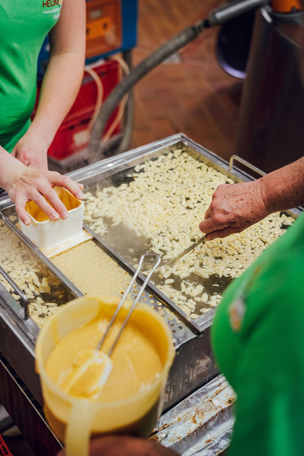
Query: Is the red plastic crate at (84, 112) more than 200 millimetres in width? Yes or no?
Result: Yes
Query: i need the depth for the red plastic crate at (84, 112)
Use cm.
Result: Maybe 222.7 centimetres.
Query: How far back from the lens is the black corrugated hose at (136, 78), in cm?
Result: Somewhere near 197.4 centimetres.
